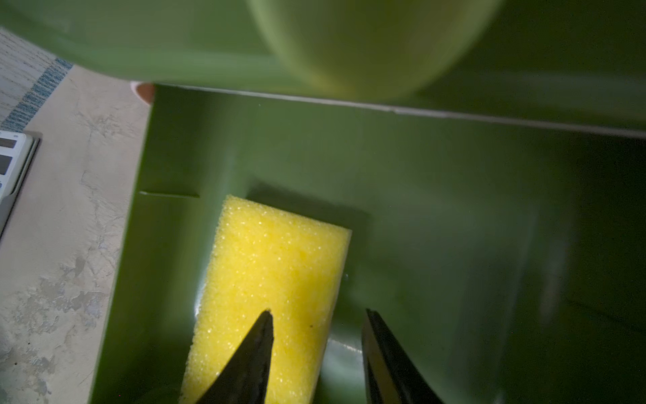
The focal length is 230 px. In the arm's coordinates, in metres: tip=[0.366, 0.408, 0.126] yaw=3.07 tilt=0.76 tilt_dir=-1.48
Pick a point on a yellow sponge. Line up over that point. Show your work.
Yellow sponge: at (279, 253)
Where the gripper would land: (325, 321)
Gap right in the picture ≈ -0.022 m
Gap up in the picture ≈ 0.030 m
Picture right, in the arm's axes = (cos(yaw), sin(yaw)) = (cos(3.07), sin(3.07)) = (-0.997, 0.072)
Picture up, in the arm's axes = (-sin(yaw), cos(yaw)) = (-0.072, -0.997)
Move = gap right * picture right + gap up * picture up = -0.022 * (-0.997, 0.072) + 0.030 * (-0.072, -0.997) = (0.020, -0.031) m
New position = tip + move = (0.366, 0.408) + (0.020, -0.031) = (0.386, 0.377) m
Distance to move = sqrt(0.020^2 + (-0.031)^2) = 0.037 m
Lined up to begin with (within 0.02 m)? 0.037 >= 0.02, so no
